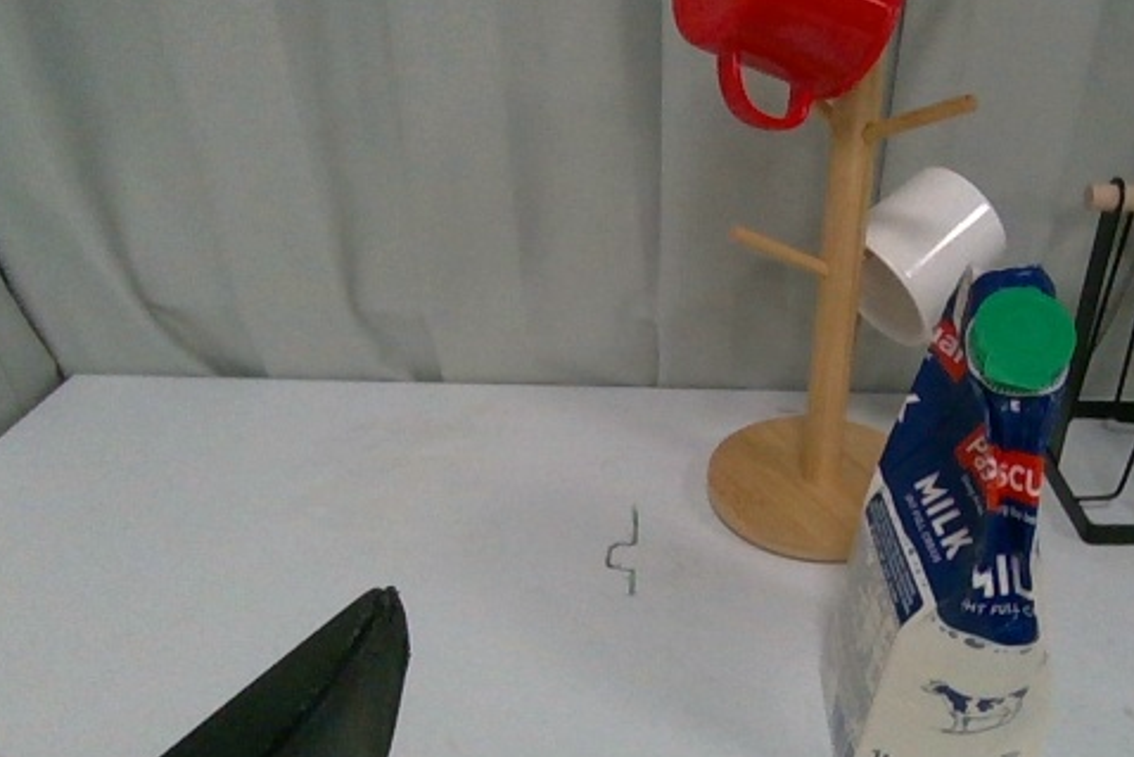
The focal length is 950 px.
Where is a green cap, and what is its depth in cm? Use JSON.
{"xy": [1018, 331], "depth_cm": 28.0}
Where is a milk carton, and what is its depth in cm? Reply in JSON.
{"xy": [935, 658], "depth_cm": 31.5}
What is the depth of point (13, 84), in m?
0.502
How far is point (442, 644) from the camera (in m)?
0.444
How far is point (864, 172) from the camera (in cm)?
43.7
